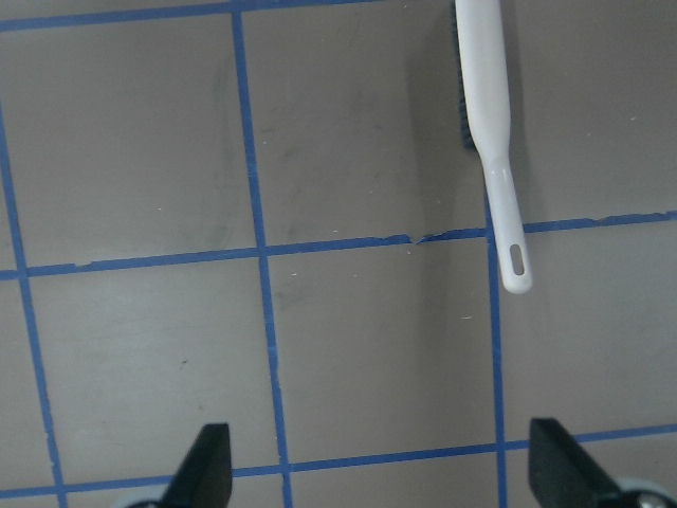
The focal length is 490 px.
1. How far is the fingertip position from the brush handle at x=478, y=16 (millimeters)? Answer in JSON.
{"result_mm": 397}
